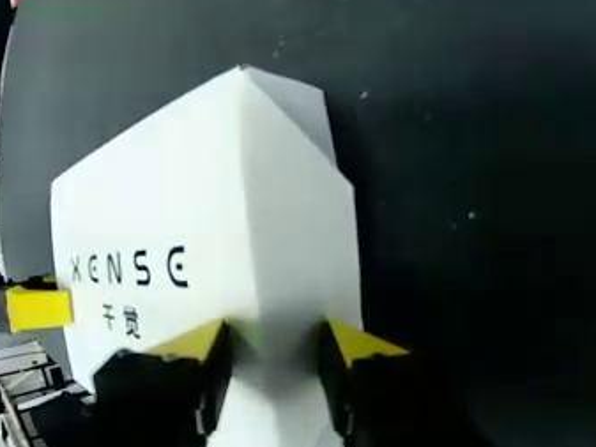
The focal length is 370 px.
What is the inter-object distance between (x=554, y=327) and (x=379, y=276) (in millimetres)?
66

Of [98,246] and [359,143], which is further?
[98,246]

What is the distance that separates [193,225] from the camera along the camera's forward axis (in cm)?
12.4

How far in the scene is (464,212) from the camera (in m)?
0.11

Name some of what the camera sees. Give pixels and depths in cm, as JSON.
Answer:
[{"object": "box", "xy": [207, 221], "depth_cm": 12.0}]

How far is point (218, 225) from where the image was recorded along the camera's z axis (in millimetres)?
117

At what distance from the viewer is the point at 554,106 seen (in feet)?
0.30

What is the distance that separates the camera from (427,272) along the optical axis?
0.396ft

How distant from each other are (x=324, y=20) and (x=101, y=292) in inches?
6.87

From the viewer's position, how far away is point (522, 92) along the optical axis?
0.314ft

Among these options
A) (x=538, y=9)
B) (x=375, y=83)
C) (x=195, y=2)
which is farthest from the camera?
(x=195, y=2)

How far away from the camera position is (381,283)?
0.429ft

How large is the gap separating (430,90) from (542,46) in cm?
4.3

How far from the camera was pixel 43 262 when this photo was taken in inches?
14.29

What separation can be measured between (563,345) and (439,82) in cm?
9.8

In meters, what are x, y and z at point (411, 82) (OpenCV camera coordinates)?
(0.040, -0.047, 0.117)

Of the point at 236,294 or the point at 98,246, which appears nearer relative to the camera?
the point at 236,294

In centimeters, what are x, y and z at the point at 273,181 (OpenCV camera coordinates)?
(-0.8, -1.3, 11.3)
